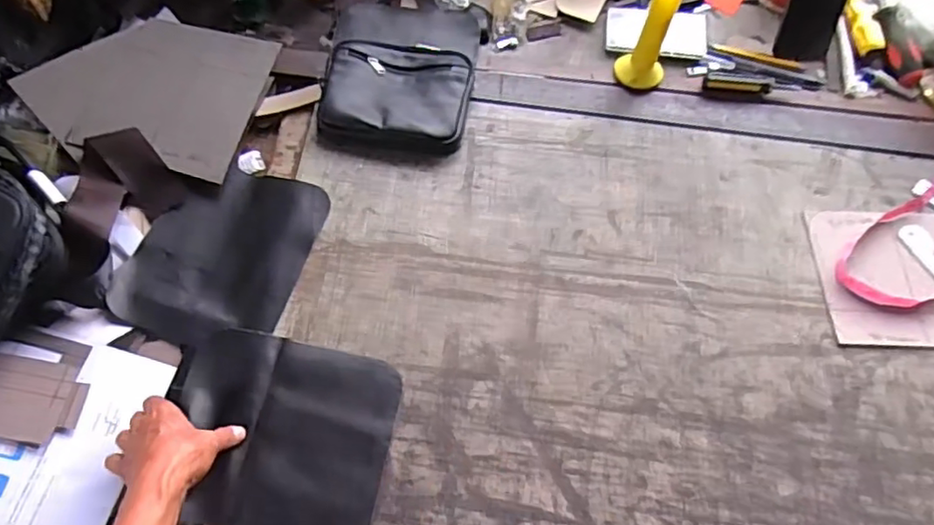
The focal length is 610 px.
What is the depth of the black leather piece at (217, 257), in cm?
70.5
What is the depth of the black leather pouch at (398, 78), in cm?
80.1
